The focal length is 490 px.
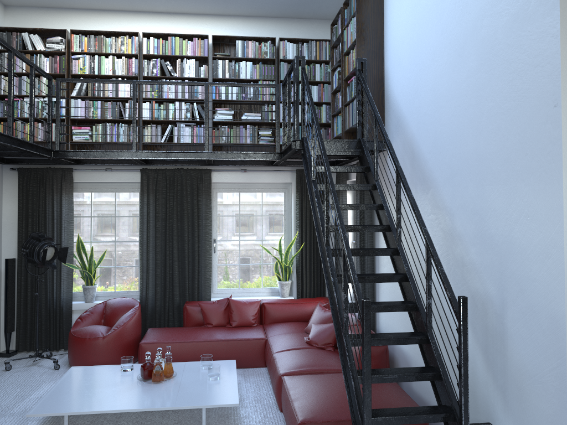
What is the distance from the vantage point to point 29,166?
6453 mm

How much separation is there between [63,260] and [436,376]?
4.50 meters

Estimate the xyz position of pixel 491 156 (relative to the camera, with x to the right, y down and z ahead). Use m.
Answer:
(1.27, -0.22, 3.00)

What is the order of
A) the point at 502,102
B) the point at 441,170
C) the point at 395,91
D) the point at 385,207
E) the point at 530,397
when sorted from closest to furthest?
the point at 530,397 < the point at 502,102 < the point at 441,170 < the point at 385,207 < the point at 395,91

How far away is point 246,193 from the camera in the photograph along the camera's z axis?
6.93m

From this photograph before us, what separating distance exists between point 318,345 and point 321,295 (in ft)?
5.30

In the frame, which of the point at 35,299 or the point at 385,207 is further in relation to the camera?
the point at 35,299

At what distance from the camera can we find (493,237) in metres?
2.98

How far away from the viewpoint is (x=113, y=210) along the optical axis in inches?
264

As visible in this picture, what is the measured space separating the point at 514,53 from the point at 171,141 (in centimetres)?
482

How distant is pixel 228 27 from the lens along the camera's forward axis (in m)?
6.82

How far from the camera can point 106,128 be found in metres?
6.33

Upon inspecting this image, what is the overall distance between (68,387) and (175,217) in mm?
2596

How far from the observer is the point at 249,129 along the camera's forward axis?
6547 millimetres

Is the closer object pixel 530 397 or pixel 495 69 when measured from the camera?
pixel 530 397

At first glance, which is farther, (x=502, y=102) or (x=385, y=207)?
(x=385, y=207)

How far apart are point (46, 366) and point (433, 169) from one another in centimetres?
494

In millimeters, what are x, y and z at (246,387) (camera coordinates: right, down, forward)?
(-386, 2013, 5066)

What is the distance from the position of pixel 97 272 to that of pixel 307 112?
3587 mm

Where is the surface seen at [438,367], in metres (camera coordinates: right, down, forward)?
(0.97, 1.10, 3.08)

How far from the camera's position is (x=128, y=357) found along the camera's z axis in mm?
4963

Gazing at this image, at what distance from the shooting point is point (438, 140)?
12.3 feet

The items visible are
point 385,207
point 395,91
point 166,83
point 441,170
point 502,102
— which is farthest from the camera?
point 166,83
